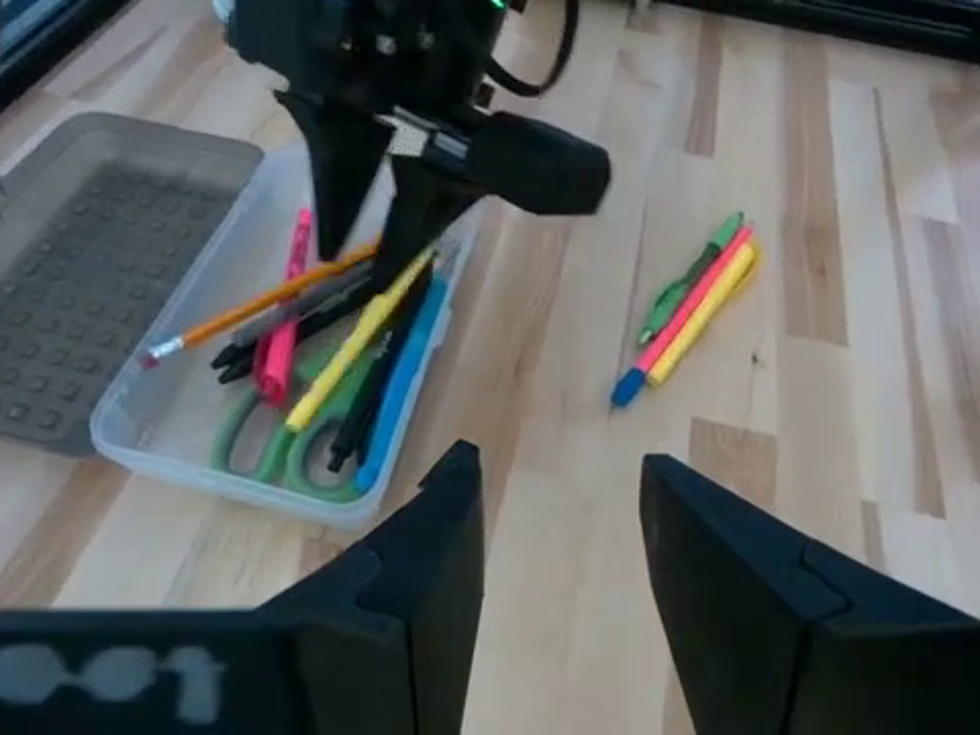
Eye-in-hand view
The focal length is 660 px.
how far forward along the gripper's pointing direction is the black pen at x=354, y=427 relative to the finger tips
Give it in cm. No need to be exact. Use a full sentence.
The approach-axis offset between the TCP and the black pen at x=354, y=427 is 19 centimeters.
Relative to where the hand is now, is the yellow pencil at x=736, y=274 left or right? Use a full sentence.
From the hand's current position, the yellow pencil at x=736, y=274 is to the right.
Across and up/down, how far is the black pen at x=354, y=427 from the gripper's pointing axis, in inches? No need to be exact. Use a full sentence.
The alignment correction needed for the black pen at x=354, y=427 in the gripper's own frame is 3 inches to the left and 3 inches down.
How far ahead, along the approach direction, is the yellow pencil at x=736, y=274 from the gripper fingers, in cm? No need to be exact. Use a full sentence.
The forward distance from the fingertips along the tool axis to the yellow pencil at x=736, y=274 is 31 centimeters.
